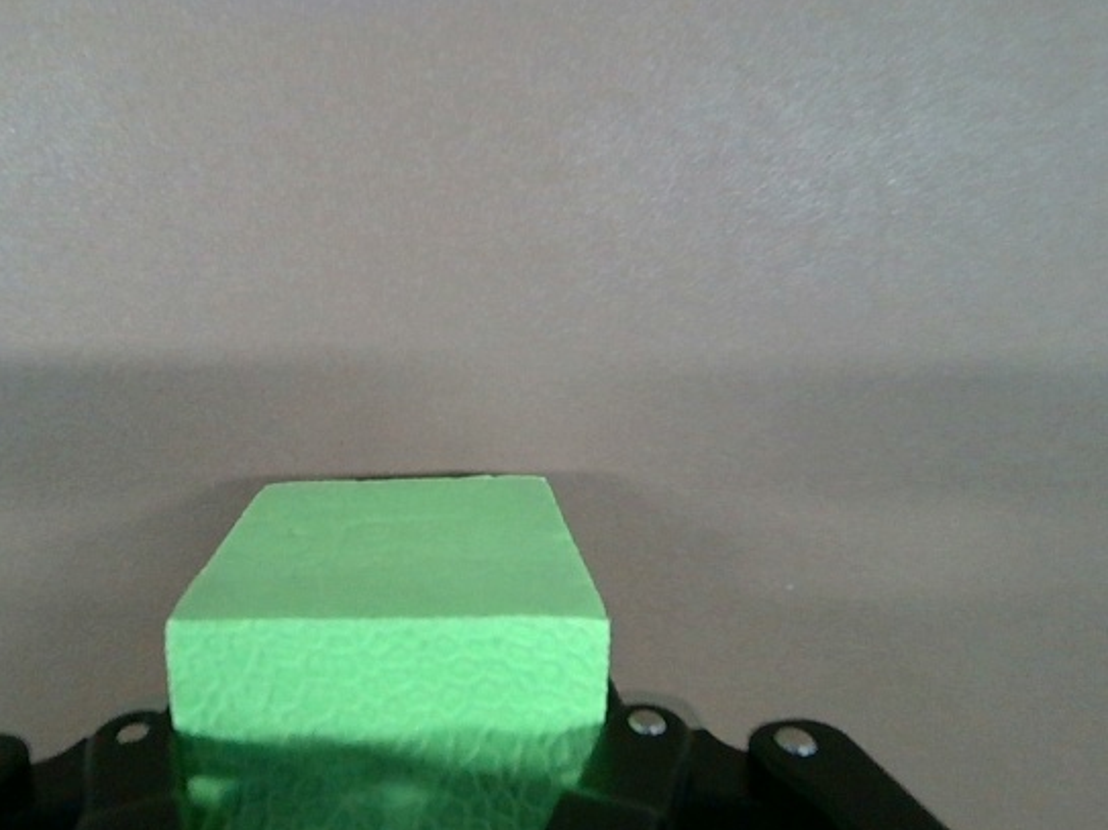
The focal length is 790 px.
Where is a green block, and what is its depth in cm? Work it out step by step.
Location: (388, 645)
Edges: (168, 658), (607, 658)
Span in pixels = 607 − 168 = 439 px
Physical span ≈ 6.1 cm
Depth = focal length × physical span / span in pixels = 790 × 6.1 / 439 = 11.0 cm
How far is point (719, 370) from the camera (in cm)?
18.5
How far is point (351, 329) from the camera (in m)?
0.184
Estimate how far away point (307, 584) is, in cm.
11.8
